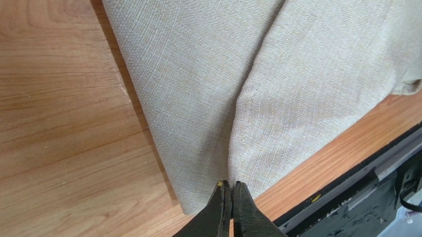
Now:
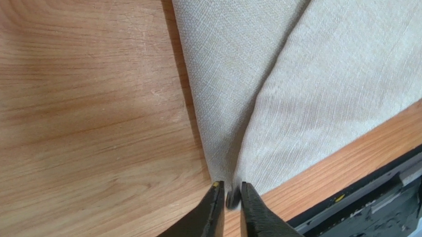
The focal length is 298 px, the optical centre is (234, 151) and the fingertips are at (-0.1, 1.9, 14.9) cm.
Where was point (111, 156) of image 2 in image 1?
[61, 192]
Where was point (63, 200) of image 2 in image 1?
out of view
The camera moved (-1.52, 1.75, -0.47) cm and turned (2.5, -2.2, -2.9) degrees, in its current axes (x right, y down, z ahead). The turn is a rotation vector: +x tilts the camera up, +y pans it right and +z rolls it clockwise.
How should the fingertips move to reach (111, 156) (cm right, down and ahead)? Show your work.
In image 1: (61, 192)
Lens distortion: small
With the camera's turn undone = (61, 192) rotated by (-2.5, 2.2, 2.9) degrees = (73, 196)
Parallax in y = 196 - 156 = 40 px
Pixels from centre = 196 - 151 = 45 px
Depth = (focal length * move down - pixels from centre * move ahead) / parallax = (298 * 1.75 - 45 * (-0.47)) / 40 = (521.5 - (-21.15)) / 40 = 542.65 / 40 = 13.6 cm
Right of the camera = (x - centre x) * depth / focal length = (111 - 234) * 13.6 / 298 = -5.6 cm
Down from the camera = (y - centre y) * depth / focal length = (156 - 151) * 13.6 / 298 = 0.2 cm
From the fingertips = (right, down, depth) - fingertips = (-5.6, 0.2, 13.6) - (-0.1, 1.9, 14.9) = (-5.5, -1.7, -1.3) cm
Between the fingers? no
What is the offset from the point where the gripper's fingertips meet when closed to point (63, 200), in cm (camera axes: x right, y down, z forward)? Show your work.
In image 1: out of view, so can't triangulate
Estimated depth ~ 13.0 cm
Right of the camera = (x - centre x) * depth / focal length = (63 - 234) * 13.0 / 298 = -7.5 cm
Down from the camera = (y - centre y) * depth / focal length = (200 - 151) * 13.0 / 298 = 2.1 cm
From the fingertips = (right, down, depth) - fingertips = (-7.5, 2.1, 13.0) - (-0.1, 1.9, 14.9) = (-7.4, 0.2, -1.9) cm
Between the fingers? no
